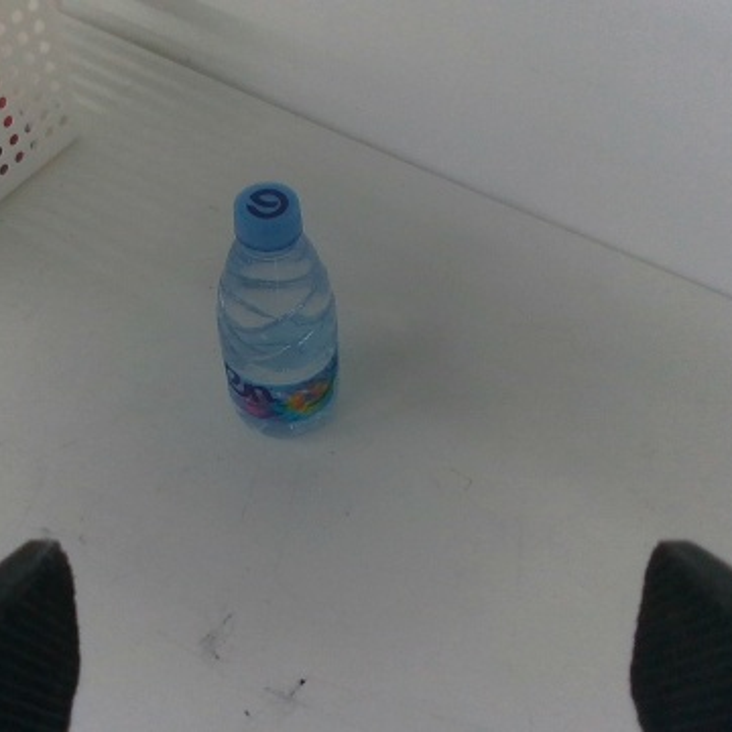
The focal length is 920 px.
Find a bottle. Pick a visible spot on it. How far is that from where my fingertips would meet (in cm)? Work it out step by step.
Where the fingertips would meet: pixel (350, 618), depth ≈ 11.9 cm
Bottle: pixel (277, 322), depth ≈ 45.5 cm
Forward = object depth - fingertip depth = 45.5 - 11.9 = 33.6 cm
Right of the fingertips ≈ -1.6 cm
Down from the fingertips ≈ -5.6 cm
Total distance = √(forward² + right² + down²) = √(33.6² + (-1.6)² + (-5.6)²) = 34.1 cm
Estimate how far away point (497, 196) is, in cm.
66.0
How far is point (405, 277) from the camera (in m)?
0.617
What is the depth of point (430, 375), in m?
0.568
